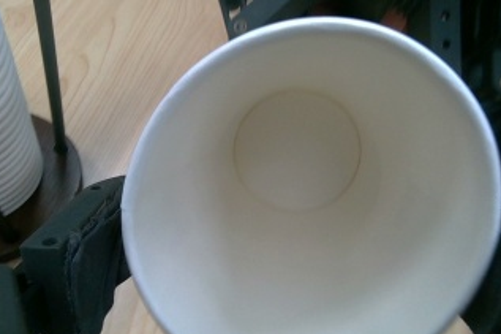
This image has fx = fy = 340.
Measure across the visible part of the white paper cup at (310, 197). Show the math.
Real size ≈ 7.1 cm
Edges: (122, 202), (499, 194)
Size in pixels = √((499 − 122)² + (202 − 194)²) = 377 px
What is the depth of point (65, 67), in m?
0.280
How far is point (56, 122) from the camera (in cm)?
19.9
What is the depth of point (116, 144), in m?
0.249
